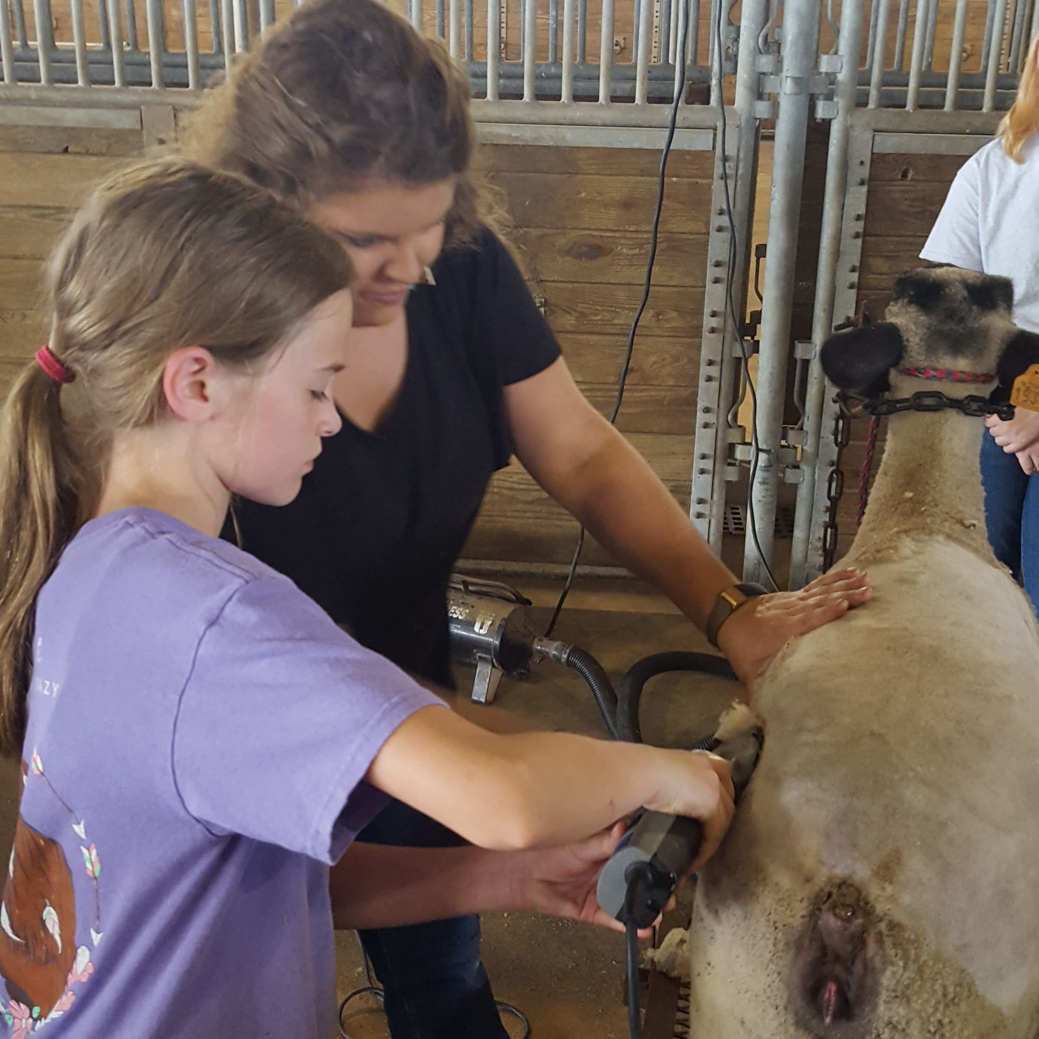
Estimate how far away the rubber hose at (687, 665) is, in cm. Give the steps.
Endpoints: (621, 679), (737, 679)
Real size ≈ 22.1 cm
Apparent size = 737 − 621 = 116 px
Focal length ≈ 1010 px
Depth = focal length × real size / apparent size = 1010 × 22.1 / 116 = 192.4 cm
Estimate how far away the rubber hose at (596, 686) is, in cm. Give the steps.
Endpoints: (567, 653), (618, 735)
Real size ≈ 22.6 cm
Apparent size = √((618 − 567)² + (735 − 653)²) = 97 px
Depth = focal length × real size / apparent size = 1010 × 22.6 / 97 = 235.3 cm
